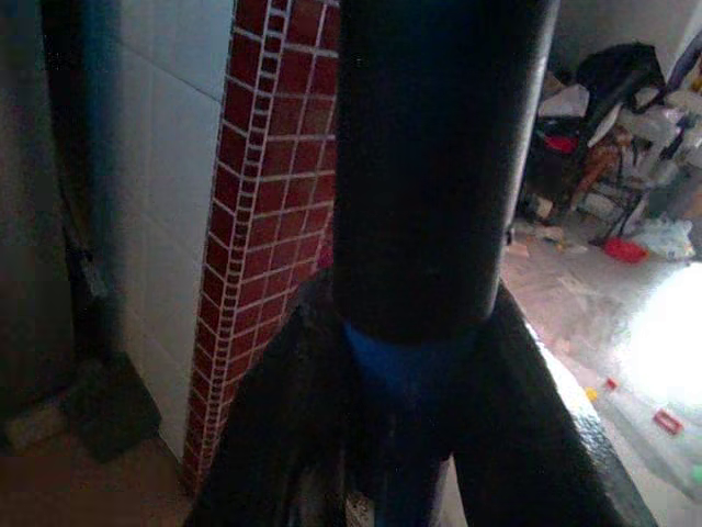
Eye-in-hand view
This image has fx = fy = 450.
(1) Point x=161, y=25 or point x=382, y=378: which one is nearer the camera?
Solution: point x=382, y=378
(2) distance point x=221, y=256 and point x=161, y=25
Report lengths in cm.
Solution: 30.5 cm
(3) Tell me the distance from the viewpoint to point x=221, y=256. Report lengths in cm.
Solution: 57.7 cm
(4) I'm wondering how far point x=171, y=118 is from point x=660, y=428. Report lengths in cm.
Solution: 151.3 cm
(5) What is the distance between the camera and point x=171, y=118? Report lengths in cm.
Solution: 59.9 cm
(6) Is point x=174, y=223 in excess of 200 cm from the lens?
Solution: no
